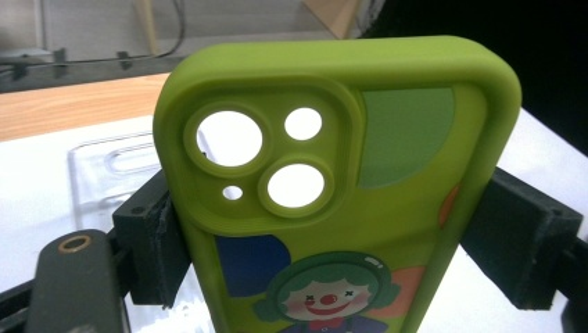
Depth reading at pixel (x=447, y=146), in cm?
Answer: About 6.8 centimeters
Find which of pixel (x=207, y=212) and pixel (x=244, y=25) lies farther from the camera.
Answer: Pixel (x=244, y=25)
Compare the depth of pixel (x=430, y=139) and pixel (x=146, y=17); which is closer to the camera?
Answer: Pixel (x=430, y=139)
Need to know if pixel (x=258, y=314) is further from the camera than pixel (x=35, y=67). Answer yes or no.
Answer: No
From pixel (x=146, y=17), how far is pixel (x=35, y=67), in cm?
Answer: About 54.0 centimeters
